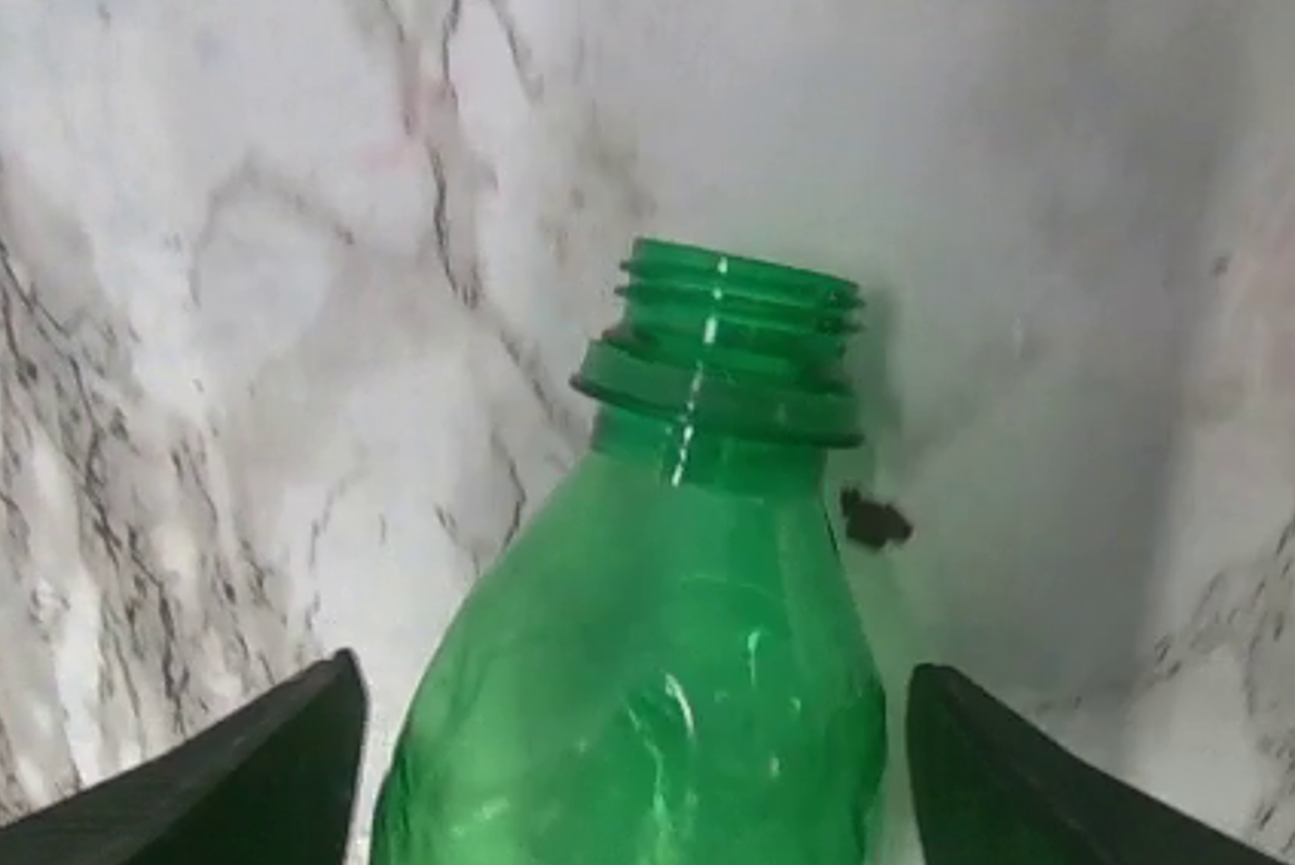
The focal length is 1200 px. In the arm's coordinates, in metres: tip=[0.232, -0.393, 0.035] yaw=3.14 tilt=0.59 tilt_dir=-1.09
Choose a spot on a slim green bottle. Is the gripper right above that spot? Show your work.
Slim green bottle: pixel (633, 848)
Going straight down, the gripper lands at: (634, 692)
Offset right in the picture ≈ 0.010 m
Offset up in the picture ≈ -0.003 m
Picture right, in the arm's axes = (cos(yaw), sin(yaw)) = (cos(3.14), sin(3.14)) = (-1.000, 0.002)
Picture up, in the arm's axes = (-sin(yaw), cos(yaw)) = (-0.002, -1.000)
Move = offset right · picture right + offset up · picture up = 0.010 · (-1.000, 0.002) + (-0.003) · (-0.002, -1.000) = (-0.010, 0.003) m
Goal = tip + move = (0.232, -0.393) + (-0.010, 0.003) = (0.222, -0.390) m
Length of the move = √((-0.010)² + 0.003²) = 0.010 m
Lined up (within 0.02 m)? 0.010 < 0.02, so yes
